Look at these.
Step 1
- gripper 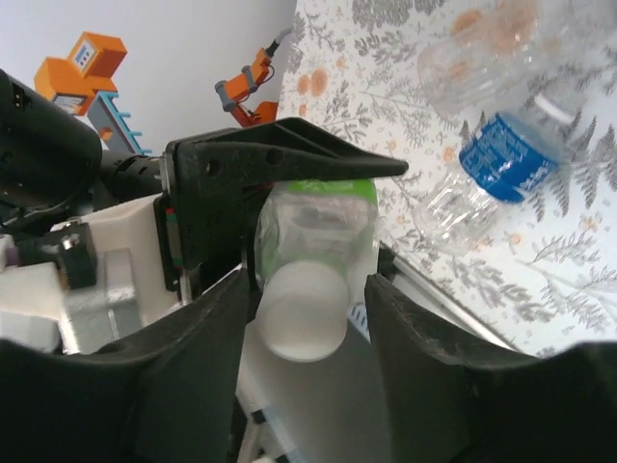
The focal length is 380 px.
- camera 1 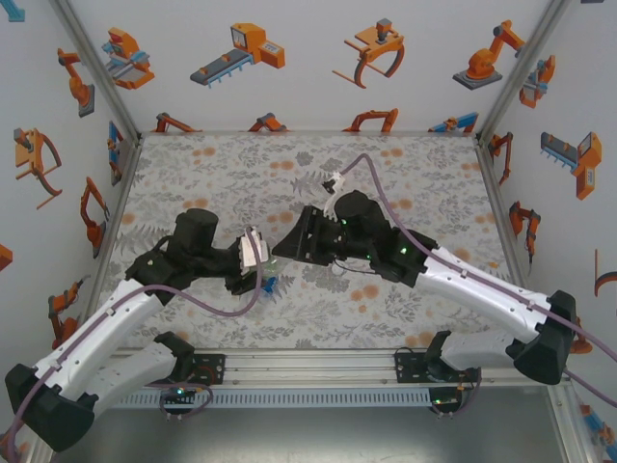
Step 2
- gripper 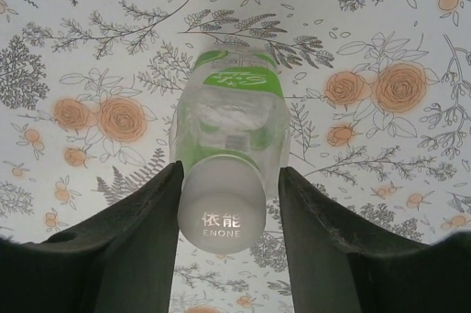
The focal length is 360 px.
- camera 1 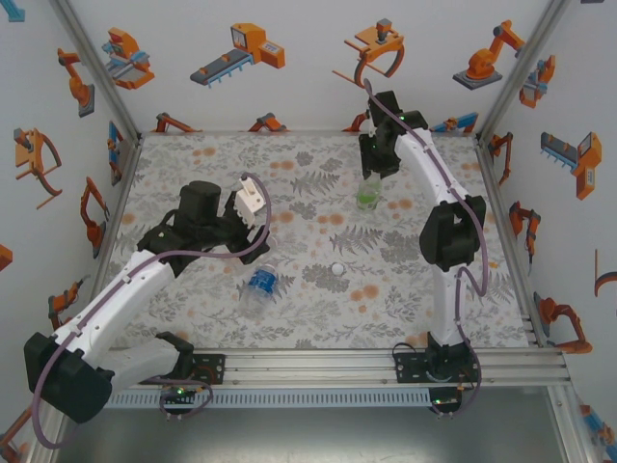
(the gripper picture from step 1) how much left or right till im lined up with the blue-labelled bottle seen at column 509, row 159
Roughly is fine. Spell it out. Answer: Fifteen centimetres to the right
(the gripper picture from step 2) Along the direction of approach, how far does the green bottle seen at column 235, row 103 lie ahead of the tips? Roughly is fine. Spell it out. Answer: Three centimetres
